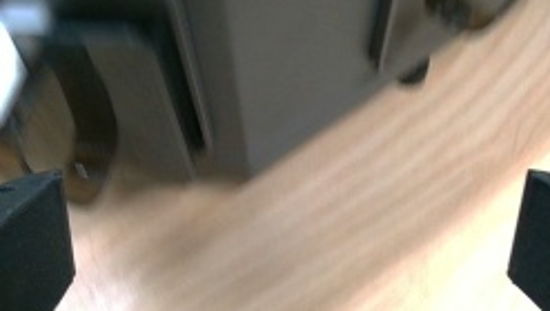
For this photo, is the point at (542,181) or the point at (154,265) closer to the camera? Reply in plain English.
The nearer one is the point at (542,181).
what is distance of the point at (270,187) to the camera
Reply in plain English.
21.8 centimetres from the camera.
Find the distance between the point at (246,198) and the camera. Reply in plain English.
Its depth is about 21.5 centimetres.
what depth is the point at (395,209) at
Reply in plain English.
Roughly 21.3 centimetres.
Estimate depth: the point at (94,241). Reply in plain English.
The point at (94,241) sits about 20.4 centimetres away.
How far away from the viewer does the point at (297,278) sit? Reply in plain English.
Roughly 19.8 centimetres from the viewpoint.
